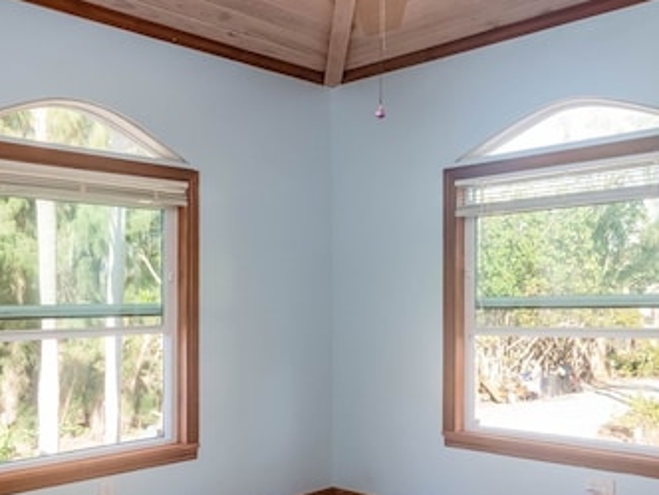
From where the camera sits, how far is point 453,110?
4.10m

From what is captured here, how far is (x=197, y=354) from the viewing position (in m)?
3.78

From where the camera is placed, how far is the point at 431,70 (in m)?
4.21

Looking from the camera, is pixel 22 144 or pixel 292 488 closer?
pixel 22 144

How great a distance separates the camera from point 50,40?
325 cm

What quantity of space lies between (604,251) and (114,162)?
2.40 m

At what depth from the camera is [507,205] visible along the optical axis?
12.8 feet

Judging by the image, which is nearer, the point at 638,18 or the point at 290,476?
the point at 638,18

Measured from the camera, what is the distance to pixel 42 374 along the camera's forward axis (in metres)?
3.25

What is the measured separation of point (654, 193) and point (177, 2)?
2.36 meters

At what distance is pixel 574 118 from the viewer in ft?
12.3

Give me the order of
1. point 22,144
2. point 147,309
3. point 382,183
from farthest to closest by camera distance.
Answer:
1. point 382,183
2. point 147,309
3. point 22,144

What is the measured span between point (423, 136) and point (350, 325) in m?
1.21

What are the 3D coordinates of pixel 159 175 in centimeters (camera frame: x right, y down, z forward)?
(-86, -36, 366)

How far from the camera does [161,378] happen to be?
3757 millimetres

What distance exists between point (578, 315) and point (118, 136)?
2436mm

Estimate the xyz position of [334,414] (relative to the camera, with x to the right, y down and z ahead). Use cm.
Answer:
(3, 105, 456)

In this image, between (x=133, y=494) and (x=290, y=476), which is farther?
(x=290, y=476)

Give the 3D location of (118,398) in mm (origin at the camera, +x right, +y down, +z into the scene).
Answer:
(-1055, 753, 3550)

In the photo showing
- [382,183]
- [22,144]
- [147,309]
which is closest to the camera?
[22,144]

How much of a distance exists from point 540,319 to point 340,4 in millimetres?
1846

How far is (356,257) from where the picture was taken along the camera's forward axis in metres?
4.50

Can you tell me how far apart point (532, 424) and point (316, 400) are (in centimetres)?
130
